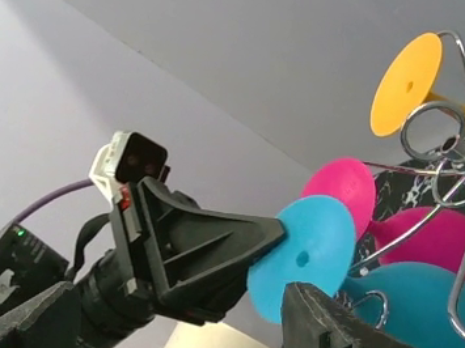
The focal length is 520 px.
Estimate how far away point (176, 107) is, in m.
1.03
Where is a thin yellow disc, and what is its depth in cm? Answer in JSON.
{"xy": [409, 79], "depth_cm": 35.8}
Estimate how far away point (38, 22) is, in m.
0.94
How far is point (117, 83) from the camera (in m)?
0.99
